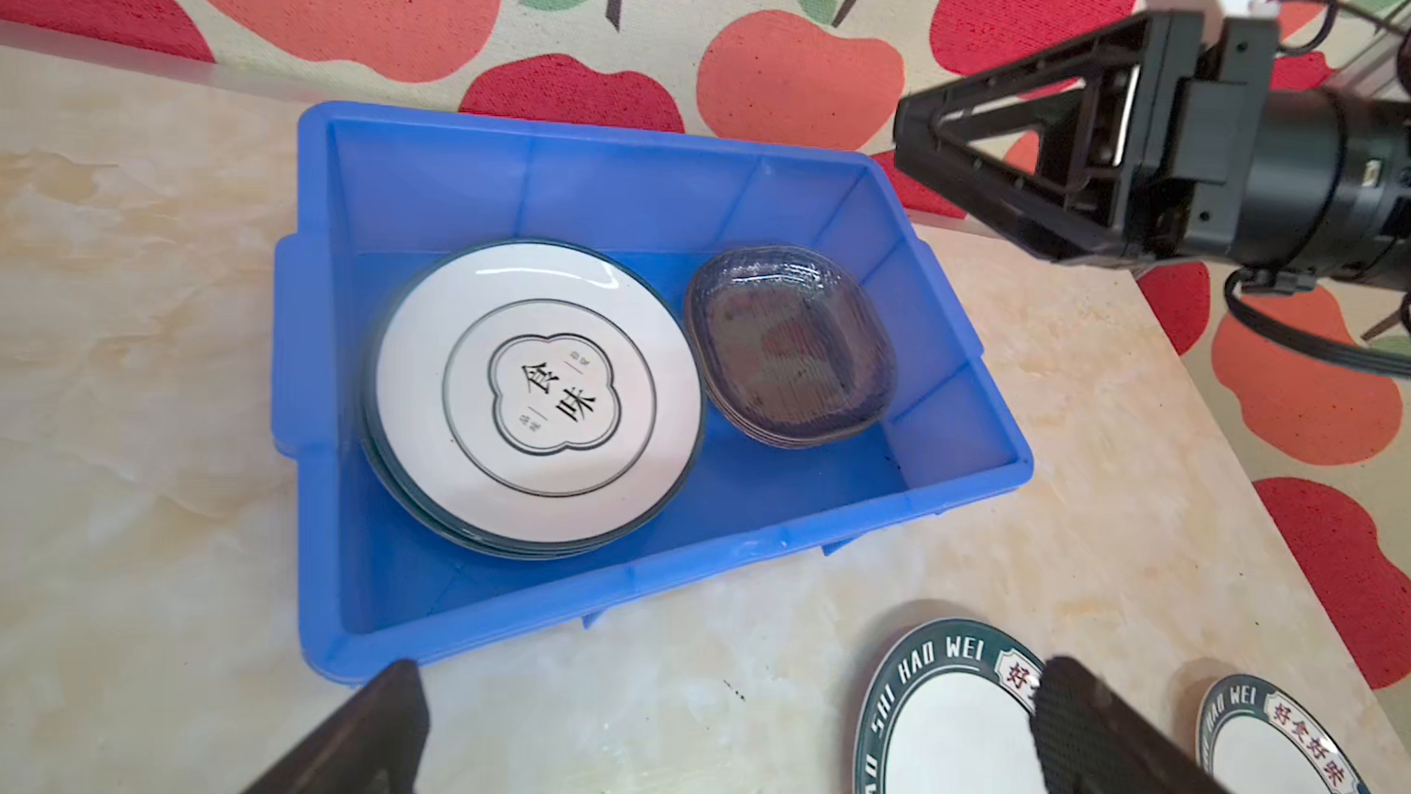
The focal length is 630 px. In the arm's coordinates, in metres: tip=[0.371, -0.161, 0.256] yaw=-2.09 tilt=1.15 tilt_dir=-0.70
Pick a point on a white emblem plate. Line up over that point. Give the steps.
White emblem plate: pixel (530, 401)
Where the gripper would land: (518, 789)
Error right in the picture ≈ -0.028 m
Error up in the picture ≈ 0.161 m
Picture right, in the arm's axes = (cos(yaw), sin(yaw)) = (cos(-2.09), sin(-2.09)) = (-0.496, -0.868)
Picture up, in the arm's axes = (-sin(yaw), cos(yaw)) = (0.868, -0.496)
Move = error right · picture right + error up · picture up = -0.028 · (-0.496, -0.868) + 0.161 · (0.868, -0.496) = (0.154, -0.056) m
Target = tip + move = (0.371, -0.161) + (0.154, -0.056) = (0.525, -0.217) m
Distance to move = √(0.154² + (-0.056)²) = 0.164 m
Lined up before moving (within 0.02 m)? 0.164 ≥ 0.02, so no
